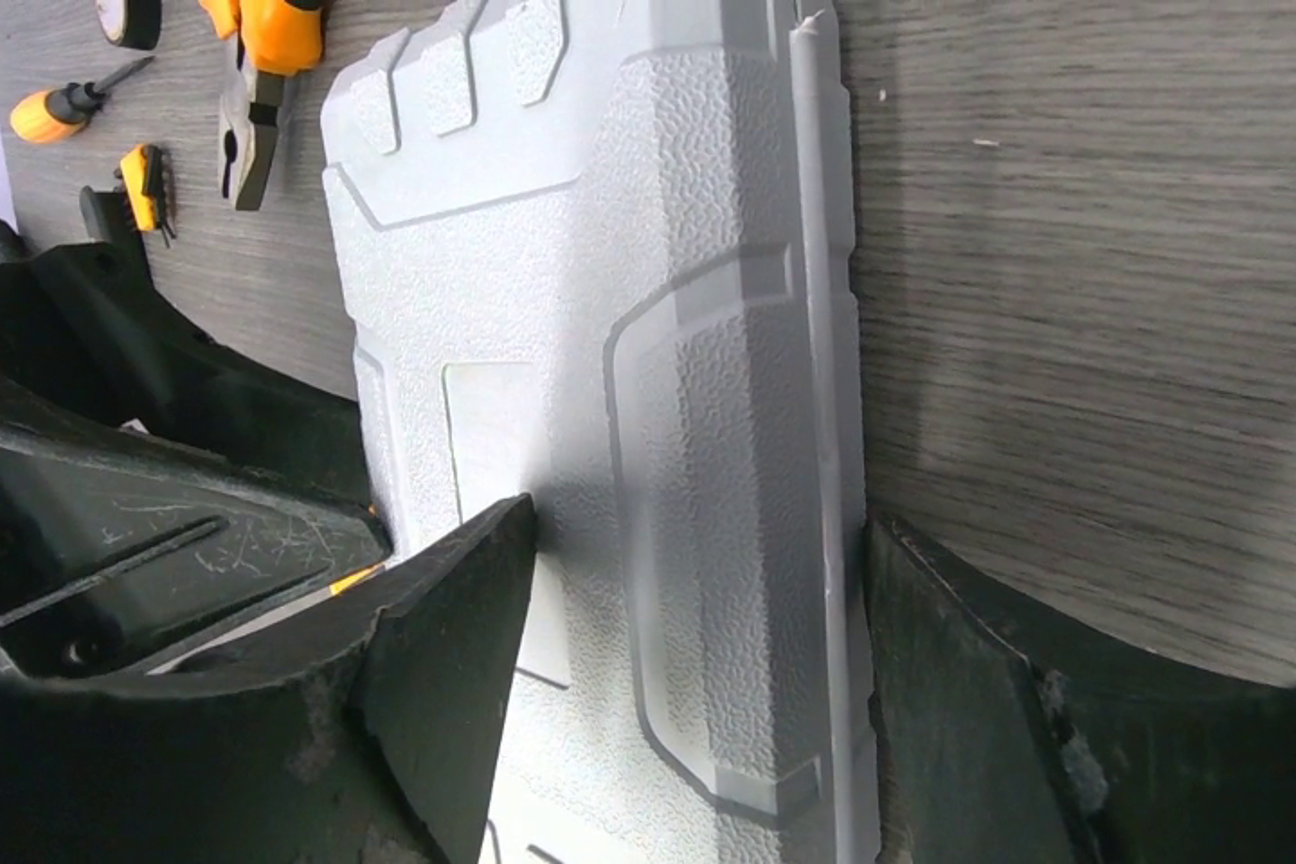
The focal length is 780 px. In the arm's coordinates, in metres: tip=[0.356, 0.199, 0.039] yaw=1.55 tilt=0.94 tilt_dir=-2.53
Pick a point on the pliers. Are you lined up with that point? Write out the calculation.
Pliers: pixel (267, 72)
Spot straight below the gripper: (697, 522)
Error right in the picture ≈ -0.192 m
Error up in the picture ≈ 0.115 m
Picture right, in the arm's axes = (cos(yaw), sin(yaw)) = (cos(1.55), sin(1.55)) = (0.021, 1.000)
Picture up, in the arm's axes = (-sin(yaw), cos(yaw)) = (-1.000, 0.021)
Move = error right × picture right + error up × picture up = -0.192 × (0.021, 1.000) + 0.115 × (-1.000, 0.021) = (-0.119, -0.190) m
Goal = tip + move = (0.356, 0.199) + (-0.119, -0.190) = (0.237, 0.009) m
Distance to move = √((-0.119)² + (-0.190)²) = 0.224 m
Lined up (within 0.02 m)? 0.224 ≥ 0.02, so no
